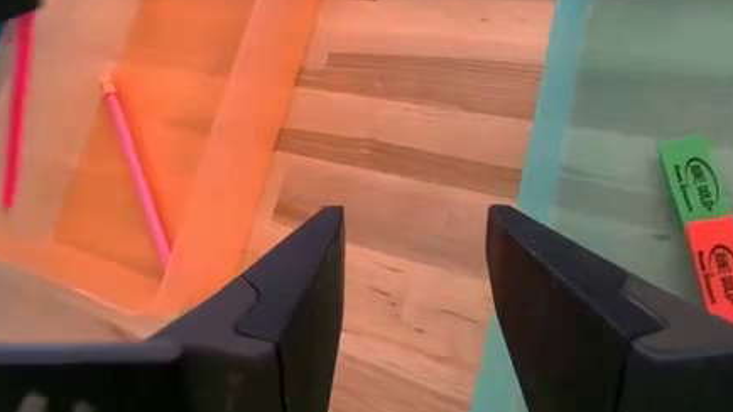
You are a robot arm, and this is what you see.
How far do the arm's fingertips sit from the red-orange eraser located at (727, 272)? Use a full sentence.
The red-orange eraser located at (727, 272) sits 194 mm from the gripper's fingertips.
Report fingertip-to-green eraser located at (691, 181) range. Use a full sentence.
From the fingertips, the distance to the green eraser located at (691, 181) comes to 198 mm.
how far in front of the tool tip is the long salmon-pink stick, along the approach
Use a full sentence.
The approach depth from the fingertips to the long salmon-pink stick is about 233 mm.
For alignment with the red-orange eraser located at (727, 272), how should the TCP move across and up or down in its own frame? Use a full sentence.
Aligning the claw with the red-orange eraser located at (727, 272) in the tool frame takes 143 mm right and 83 mm down.
